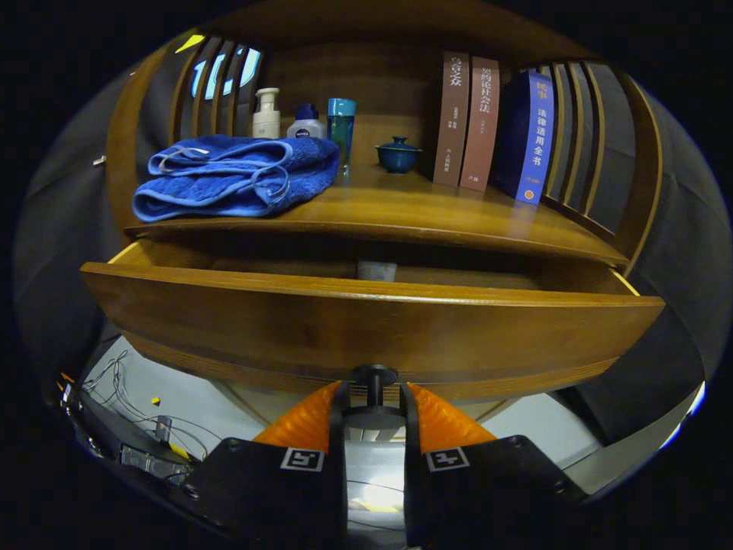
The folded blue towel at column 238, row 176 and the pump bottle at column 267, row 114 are 23.9 cm apart.
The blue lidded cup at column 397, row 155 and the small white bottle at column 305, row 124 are 15.5 cm apart.
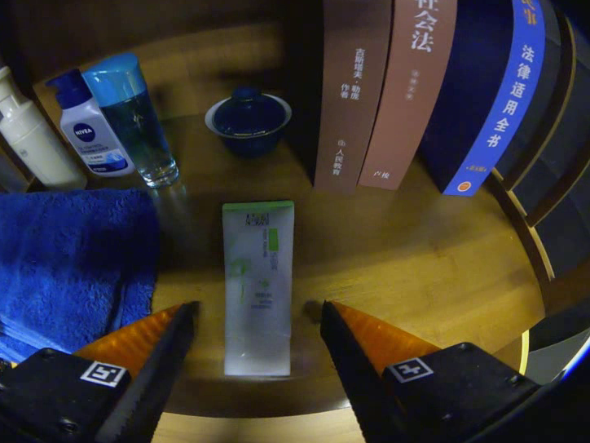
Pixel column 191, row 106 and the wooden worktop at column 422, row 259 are 30.9 cm apart.
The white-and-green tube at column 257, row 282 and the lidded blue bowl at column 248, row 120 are 14.1 cm apart.
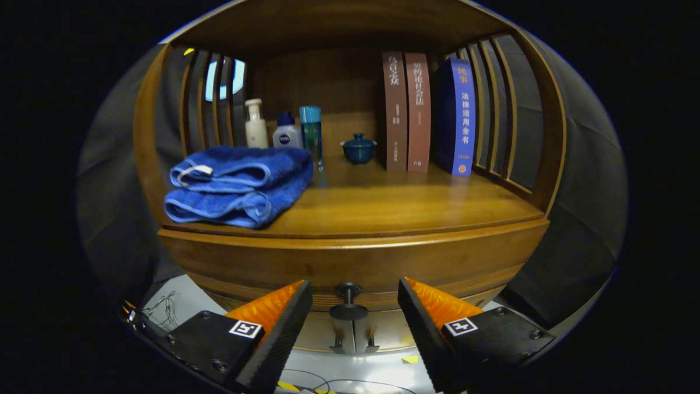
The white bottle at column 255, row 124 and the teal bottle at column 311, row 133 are 12.3 cm apart.
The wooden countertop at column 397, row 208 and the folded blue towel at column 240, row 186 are 17.1 cm apart.
